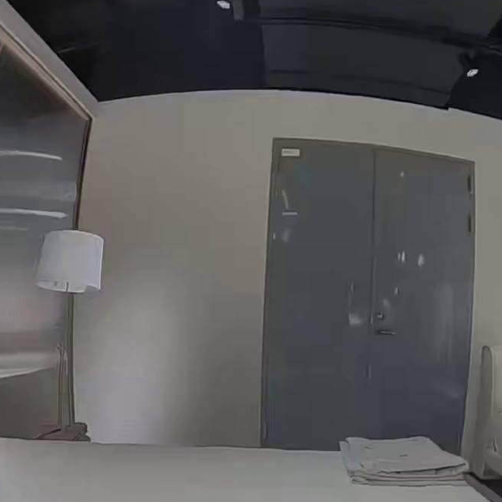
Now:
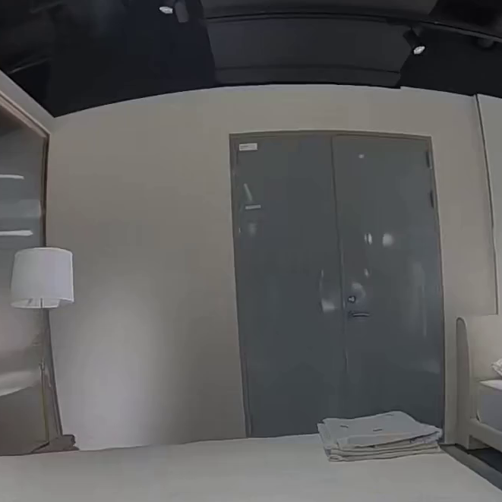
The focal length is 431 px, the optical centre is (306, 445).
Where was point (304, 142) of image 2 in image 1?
[347, 154]
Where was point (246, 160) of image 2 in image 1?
[287, 166]
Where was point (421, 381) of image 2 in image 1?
[441, 405]
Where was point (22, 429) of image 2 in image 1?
[35, 412]
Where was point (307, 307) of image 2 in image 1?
[334, 320]
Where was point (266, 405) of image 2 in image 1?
[283, 414]
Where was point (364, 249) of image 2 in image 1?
[397, 267]
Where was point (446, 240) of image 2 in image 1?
[479, 267]
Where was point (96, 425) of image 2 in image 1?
[109, 417]
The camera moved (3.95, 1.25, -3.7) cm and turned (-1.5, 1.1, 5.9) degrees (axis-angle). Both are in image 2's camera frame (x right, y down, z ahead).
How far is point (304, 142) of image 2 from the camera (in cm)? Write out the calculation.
In image 1: (347, 154)
Lens distortion: too large to triangulate
Depth ≈ 254.0 cm
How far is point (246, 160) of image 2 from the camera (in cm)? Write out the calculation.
In image 1: (287, 166)
Lens distortion: too large to triangulate
Depth ≈ 254.2 cm
